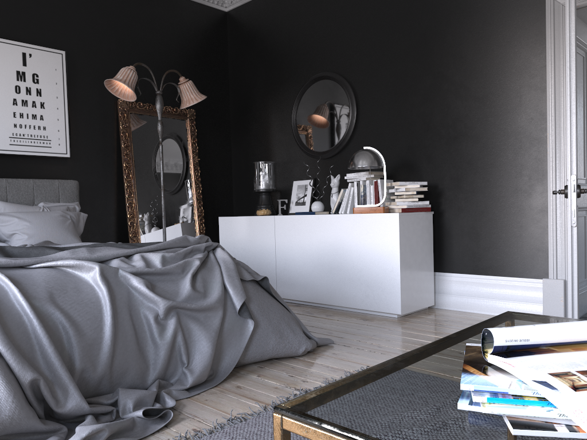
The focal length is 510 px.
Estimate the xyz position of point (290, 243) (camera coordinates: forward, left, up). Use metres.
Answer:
(5.03, 0.03, -0.13)

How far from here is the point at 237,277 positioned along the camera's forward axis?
310 cm

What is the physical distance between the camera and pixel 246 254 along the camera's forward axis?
5.51 meters

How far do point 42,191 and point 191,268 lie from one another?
8.55 feet

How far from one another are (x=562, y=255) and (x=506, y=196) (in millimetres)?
631

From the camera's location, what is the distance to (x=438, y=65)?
455 centimetres

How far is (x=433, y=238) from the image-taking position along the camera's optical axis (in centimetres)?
455

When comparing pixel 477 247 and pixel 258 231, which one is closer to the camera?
pixel 477 247

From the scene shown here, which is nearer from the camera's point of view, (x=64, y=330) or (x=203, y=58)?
(x=64, y=330)

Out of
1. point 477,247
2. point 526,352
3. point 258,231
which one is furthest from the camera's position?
point 258,231

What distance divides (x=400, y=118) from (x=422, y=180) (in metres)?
0.64

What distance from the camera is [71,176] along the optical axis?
5151mm

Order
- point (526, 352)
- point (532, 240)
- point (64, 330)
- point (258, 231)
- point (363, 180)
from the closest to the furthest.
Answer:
1. point (526, 352)
2. point (64, 330)
3. point (532, 240)
4. point (363, 180)
5. point (258, 231)

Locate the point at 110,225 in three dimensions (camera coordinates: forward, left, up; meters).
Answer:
(5.46, 1.96, 0.05)

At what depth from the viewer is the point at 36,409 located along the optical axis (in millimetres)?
2103

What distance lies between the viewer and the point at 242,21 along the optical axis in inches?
250

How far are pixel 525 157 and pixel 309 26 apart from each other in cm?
281

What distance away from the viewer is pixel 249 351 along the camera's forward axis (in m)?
3.00

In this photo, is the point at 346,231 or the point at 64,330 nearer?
the point at 64,330

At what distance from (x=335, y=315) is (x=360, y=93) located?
2284 millimetres

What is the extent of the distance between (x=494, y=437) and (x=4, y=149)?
5.00m

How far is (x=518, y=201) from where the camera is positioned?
13.5ft

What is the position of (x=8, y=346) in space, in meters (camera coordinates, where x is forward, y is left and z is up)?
(2.07, 1.16, -0.48)
